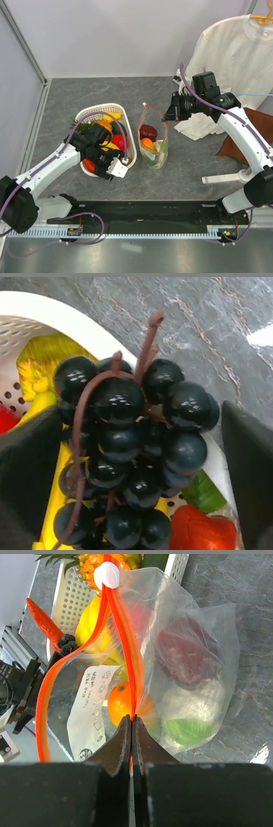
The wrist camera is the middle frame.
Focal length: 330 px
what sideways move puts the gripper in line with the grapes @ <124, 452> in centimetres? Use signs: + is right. -0.7
